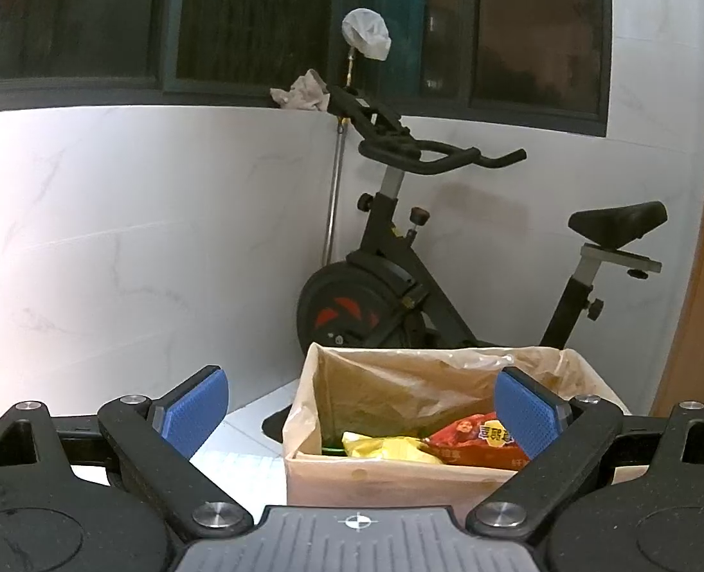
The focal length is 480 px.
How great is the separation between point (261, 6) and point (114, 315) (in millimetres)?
1093

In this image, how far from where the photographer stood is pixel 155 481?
0.068m

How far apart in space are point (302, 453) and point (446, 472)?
10.8 centimetres

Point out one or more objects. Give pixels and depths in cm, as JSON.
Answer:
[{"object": "cardboard box", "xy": [382, 481], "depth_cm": 31.9}]

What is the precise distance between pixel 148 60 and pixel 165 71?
2.49 inches

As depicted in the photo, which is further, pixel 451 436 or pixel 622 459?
pixel 451 436

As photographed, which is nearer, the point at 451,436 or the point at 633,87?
the point at 451,436

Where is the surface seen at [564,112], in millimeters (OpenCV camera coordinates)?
(643, -514, 1283)

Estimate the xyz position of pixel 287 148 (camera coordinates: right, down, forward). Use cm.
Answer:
(-20.7, -44.1, 149.4)

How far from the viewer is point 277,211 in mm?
1512

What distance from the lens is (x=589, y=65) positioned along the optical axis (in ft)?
3.928

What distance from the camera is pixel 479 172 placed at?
55.73 inches

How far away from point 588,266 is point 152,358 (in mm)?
1147

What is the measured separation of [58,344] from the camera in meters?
0.998

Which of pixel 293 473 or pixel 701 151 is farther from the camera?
pixel 701 151

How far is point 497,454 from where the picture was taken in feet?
1.205

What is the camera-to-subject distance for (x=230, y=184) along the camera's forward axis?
133.7cm

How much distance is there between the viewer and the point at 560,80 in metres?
1.269
